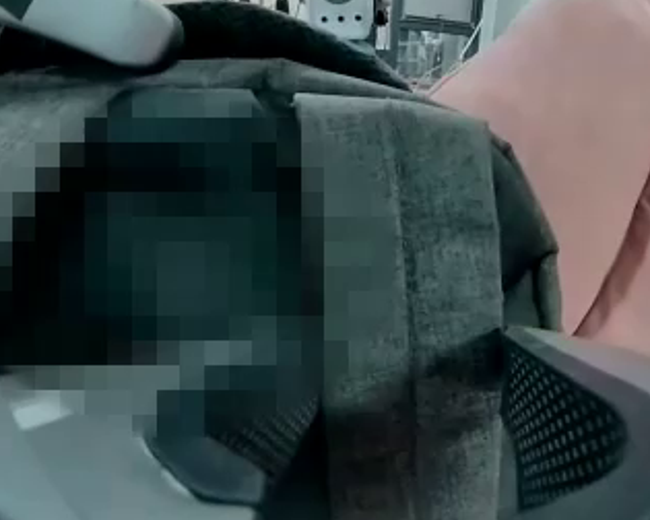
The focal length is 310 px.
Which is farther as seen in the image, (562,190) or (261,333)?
(562,190)

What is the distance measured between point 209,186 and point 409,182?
61mm

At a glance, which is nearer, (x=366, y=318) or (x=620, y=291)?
(x=366, y=318)

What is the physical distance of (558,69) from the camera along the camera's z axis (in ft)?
0.455

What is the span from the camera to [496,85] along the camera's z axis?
0.509 feet

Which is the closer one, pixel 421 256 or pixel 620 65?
pixel 421 256

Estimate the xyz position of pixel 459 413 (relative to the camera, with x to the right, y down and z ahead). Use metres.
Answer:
(0.044, 0.056, 0.102)

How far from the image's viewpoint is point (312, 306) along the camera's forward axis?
0.326ft

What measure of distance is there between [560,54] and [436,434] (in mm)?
233

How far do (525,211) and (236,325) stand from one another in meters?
0.106

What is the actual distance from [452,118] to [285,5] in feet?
10.642

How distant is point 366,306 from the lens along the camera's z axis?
0.324ft

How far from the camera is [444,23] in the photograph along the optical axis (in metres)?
2.410

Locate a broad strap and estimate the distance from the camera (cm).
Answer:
(399, 285), 9.7 cm

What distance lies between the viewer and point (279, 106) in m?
0.092

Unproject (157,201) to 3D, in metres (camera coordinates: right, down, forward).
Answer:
(-0.051, -0.016, 0.093)

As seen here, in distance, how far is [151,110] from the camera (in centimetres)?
8.8

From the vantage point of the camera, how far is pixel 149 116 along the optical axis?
88 mm
